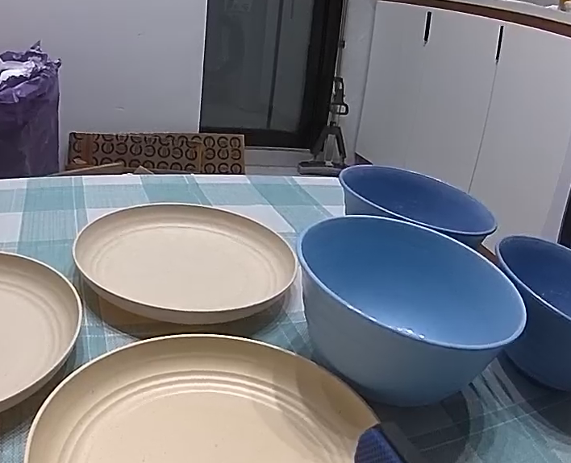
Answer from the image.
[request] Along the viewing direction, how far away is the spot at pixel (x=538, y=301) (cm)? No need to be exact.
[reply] 33cm.
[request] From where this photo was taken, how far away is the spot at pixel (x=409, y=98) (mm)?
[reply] 1979mm.
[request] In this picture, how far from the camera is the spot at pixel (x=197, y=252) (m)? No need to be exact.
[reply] 0.47m.
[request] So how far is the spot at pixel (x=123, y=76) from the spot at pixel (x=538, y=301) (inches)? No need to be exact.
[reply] 47in.
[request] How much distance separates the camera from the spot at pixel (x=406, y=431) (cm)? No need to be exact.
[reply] 31cm.
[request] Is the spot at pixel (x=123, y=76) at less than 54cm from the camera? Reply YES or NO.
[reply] NO.
